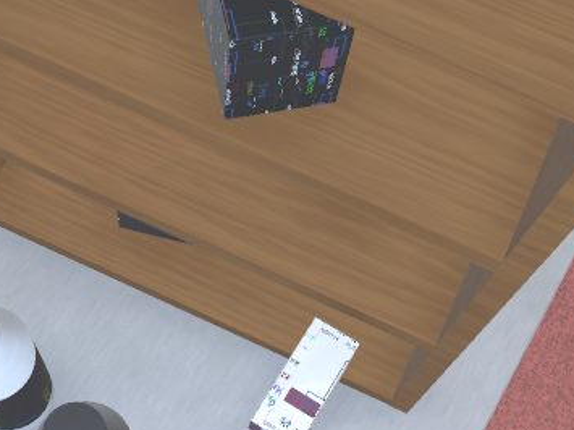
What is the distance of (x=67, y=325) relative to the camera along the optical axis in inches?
35.99

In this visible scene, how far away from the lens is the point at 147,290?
0.92 metres

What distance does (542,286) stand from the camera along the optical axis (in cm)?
96.9

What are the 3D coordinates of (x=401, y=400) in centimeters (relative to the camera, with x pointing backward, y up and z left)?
(-88.3, -15.7, -9.7)

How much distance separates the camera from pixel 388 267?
0.76 metres

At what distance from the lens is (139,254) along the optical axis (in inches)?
36.53

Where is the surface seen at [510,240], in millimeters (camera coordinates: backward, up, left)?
(-594, -14, -125)

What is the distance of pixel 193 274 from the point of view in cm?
92.5

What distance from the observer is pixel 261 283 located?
36.50 inches

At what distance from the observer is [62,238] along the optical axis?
0.93 metres

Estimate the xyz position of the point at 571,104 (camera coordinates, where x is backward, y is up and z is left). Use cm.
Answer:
(-44.2, 4.5, -11.8)

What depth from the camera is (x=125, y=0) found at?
63.3 cm
